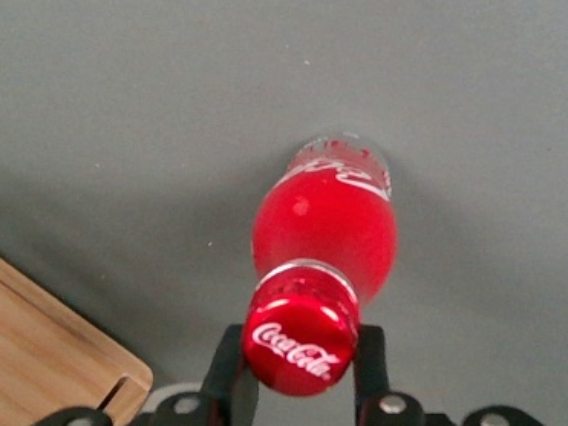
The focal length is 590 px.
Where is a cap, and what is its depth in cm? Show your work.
Location: (303, 313)
Endpoints: (282, 393), (322, 264)
Size in the image = sqrt((322 - 282)^2 + (393 - 264)^2) = 135 px
Physical size ≈ 3.3 cm
Distance from the camera = focal length * physical size / size in the image = 590 * 3.3 / 135 = 14.4 cm
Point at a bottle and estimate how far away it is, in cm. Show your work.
Location: (323, 236)
Endpoints: (253, 257), (388, 271)
Size in the image = sqrt((388 - 253)^2 + (271 - 257)^2) = 136 px
Physical size ≈ 4.6 cm
Distance from the camera = focal length * physical size / size in the image = 590 * 4.6 / 136 = 20.0 cm
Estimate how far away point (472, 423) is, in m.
0.106
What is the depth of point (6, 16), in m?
0.309
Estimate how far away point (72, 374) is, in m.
0.292
